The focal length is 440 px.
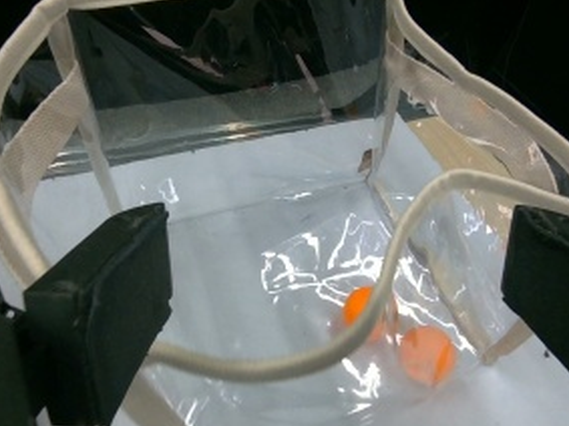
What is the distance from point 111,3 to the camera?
0.700 feet

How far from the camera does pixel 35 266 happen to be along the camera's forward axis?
0.109 metres

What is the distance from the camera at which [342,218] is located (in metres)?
0.409

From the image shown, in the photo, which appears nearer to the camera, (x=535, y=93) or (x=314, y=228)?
(x=314, y=228)

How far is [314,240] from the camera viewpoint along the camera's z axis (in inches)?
15.41

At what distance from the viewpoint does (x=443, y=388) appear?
320 mm

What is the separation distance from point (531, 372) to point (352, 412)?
148 millimetres

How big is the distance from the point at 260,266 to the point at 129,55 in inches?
7.46

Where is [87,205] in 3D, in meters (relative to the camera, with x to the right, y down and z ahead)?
(-0.173, -0.006, 0.390)

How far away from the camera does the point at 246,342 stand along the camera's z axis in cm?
32.9

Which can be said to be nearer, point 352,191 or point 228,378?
point 228,378

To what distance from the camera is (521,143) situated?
0.723 ft

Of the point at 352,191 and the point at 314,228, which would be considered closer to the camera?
the point at 314,228

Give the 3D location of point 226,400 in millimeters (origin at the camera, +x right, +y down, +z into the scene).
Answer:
(-40, 128, 303)

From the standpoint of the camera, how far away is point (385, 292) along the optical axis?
0.134 meters

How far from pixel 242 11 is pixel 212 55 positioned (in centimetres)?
3.6

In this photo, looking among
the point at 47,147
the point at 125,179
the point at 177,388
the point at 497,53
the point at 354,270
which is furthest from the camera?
the point at 497,53

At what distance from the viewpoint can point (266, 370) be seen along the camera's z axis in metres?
0.112

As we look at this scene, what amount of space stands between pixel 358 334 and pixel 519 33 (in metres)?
1.433

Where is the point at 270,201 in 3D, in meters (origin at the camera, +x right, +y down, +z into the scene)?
(-0.013, -0.011, 0.412)

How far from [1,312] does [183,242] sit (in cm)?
17.0

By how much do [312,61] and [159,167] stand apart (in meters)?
0.179

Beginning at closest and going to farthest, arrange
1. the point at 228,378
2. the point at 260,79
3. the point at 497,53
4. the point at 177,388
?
the point at 228,378, the point at 177,388, the point at 260,79, the point at 497,53
